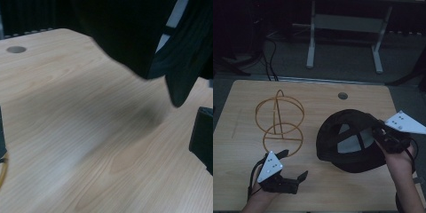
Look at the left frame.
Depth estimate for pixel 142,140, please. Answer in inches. 11 in
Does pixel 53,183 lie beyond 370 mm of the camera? No
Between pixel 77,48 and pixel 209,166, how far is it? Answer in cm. 50 cm
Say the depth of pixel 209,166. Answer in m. 0.09 m
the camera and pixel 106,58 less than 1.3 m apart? Yes
